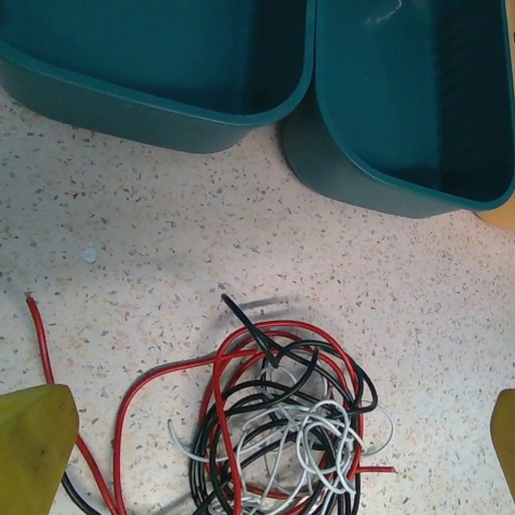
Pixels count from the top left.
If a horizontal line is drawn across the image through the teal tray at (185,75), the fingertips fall below it.
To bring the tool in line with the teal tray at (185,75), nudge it left.
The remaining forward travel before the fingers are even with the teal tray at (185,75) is 21 centimeters.
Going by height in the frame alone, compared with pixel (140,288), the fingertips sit lower.
